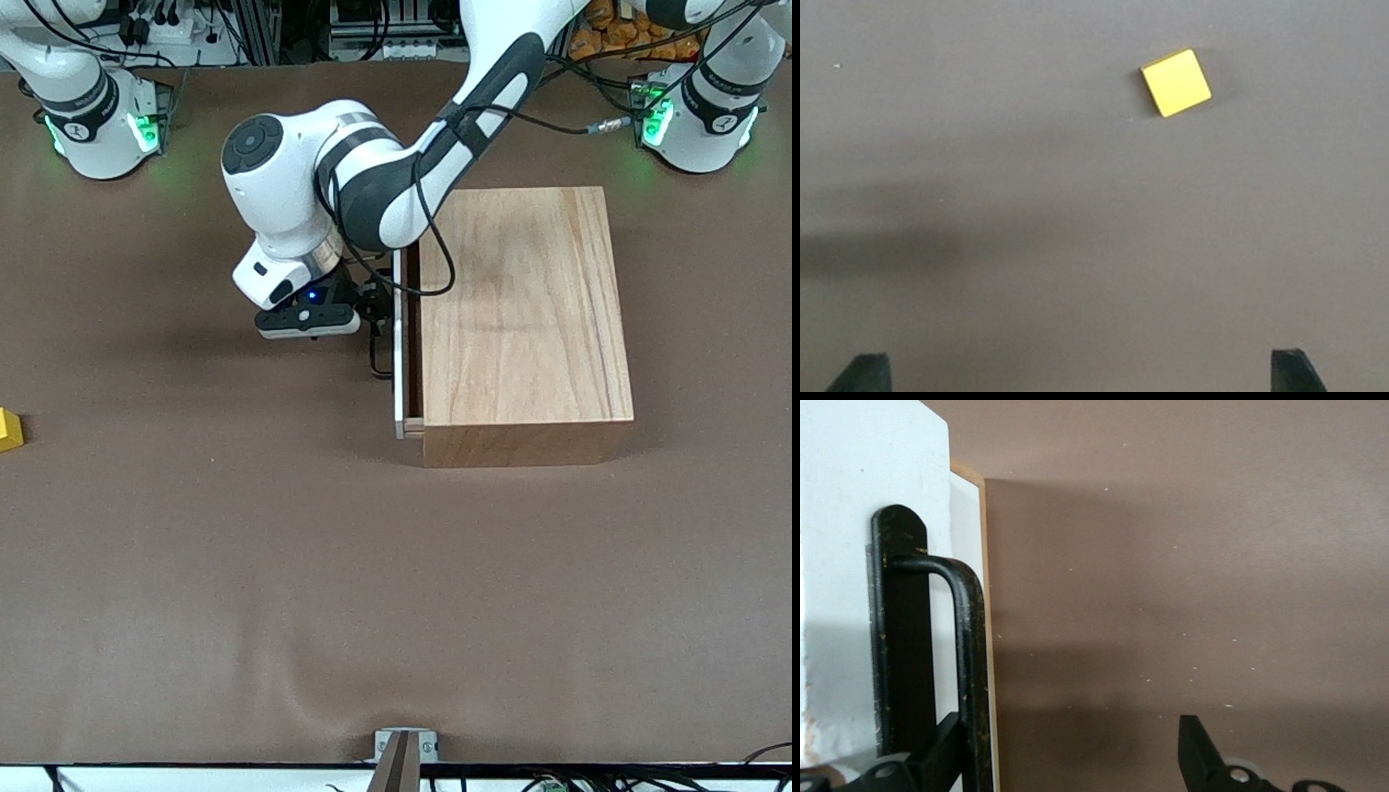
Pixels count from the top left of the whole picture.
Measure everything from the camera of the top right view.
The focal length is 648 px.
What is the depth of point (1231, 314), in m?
0.694
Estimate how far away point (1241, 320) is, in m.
0.695
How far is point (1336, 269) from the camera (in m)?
0.687
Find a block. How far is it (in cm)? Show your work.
Location: (1176, 82)
Opposite edges: (1151, 94), (1203, 71)
Apparent span = sqrt((1203 - 1151)**2 + (94 - 71)**2) = 57 px
True span ~ 5.4 cm
Distance = focal length * true span / apparent span = 648 * 5.4 / 57 = 61.4 cm
